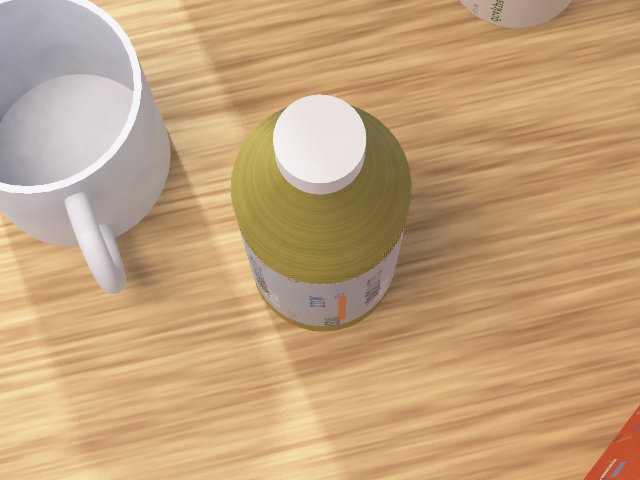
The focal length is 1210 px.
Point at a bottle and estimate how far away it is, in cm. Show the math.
Location: (321, 211)
Endpoints: (231, 192), (403, 232)
Apparent size = sqrt((403 - 231)^2 + (232 - 192)^2) = 177 px
Real size: about 6.4 cm
Depth = focal length * real size / apparent size = 1210 * 6.4 / 177 = 43.8 cm
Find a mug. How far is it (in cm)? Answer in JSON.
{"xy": [72, 127], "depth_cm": 57.3}
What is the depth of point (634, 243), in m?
0.561
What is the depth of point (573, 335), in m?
0.551
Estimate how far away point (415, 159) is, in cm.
57.2
